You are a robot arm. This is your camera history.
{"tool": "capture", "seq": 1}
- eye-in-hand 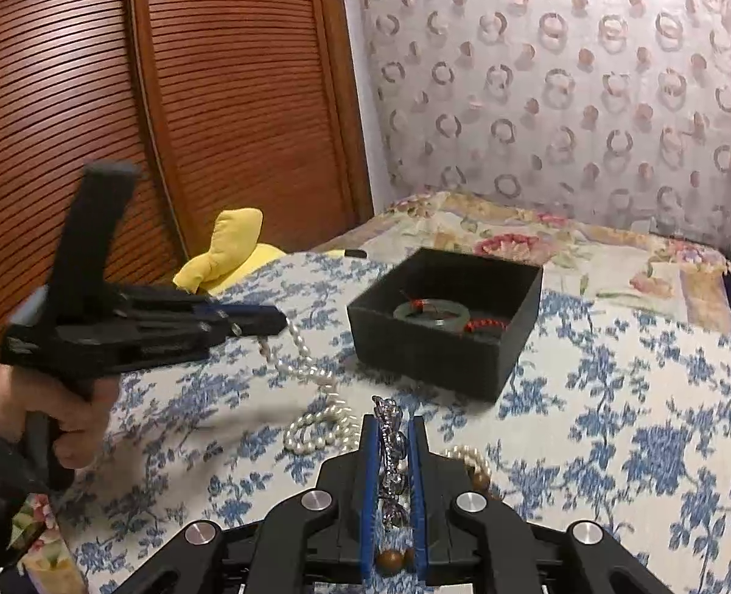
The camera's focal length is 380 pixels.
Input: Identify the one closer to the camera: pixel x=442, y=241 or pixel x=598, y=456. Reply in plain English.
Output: Weighing pixel x=442, y=241 against pixel x=598, y=456 for camera distance, the nearer is pixel x=598, y=456.
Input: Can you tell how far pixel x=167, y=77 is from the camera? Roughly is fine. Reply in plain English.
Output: The estimated depth of pixel x=167, y=77 from the camera is 74 centimeters.
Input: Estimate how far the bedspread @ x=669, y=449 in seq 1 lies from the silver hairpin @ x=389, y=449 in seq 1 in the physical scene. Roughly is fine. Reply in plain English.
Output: From the silver hairpin @ x=389, y=449 in seq 1 to the bedspread @ x=669, y=449 in seq 1 it is 22 centimeters.
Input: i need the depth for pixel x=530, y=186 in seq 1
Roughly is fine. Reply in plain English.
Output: Pixel x=530, y=186 in seq 1 lies at roughly 191 centimeters from the camera.
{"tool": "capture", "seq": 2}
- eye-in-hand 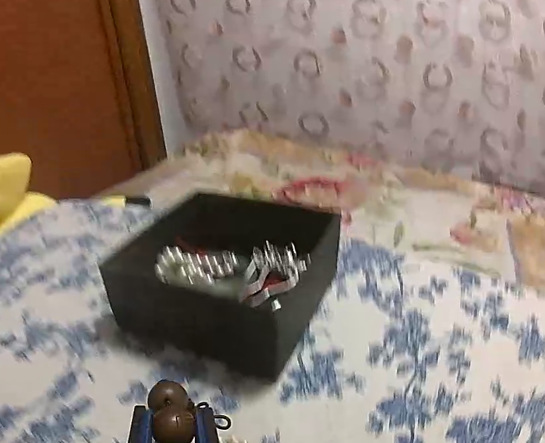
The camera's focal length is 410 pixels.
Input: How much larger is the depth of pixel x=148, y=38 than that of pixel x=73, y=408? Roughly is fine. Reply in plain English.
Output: Pixel x=148, y=38 is farther from the camera than pixel x=73, y=408 by 191 centimeters.
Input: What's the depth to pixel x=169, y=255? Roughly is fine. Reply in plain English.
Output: Relative to the camera, pixel x=169, y=255 sits at a depth of 31 centimeters.
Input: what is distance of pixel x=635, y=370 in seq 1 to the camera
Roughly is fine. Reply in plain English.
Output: The image puts pixel x=635, y=370 in seq 1 at a depth of 25 centimeters.
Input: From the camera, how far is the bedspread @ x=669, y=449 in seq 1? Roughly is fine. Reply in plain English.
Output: The range from the camera to the bedspread @ x=669, y=449 in seq 1 is 18 centimeters.
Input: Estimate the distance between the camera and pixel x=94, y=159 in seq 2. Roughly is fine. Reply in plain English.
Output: The distance from the camera to pixel x=94, y=159 in seq 2 is 120 centimeters.
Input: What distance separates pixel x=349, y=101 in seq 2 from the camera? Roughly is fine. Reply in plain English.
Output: The range from the camera to pixel x=349, y=101 in seq 2 is 201 centimeters.
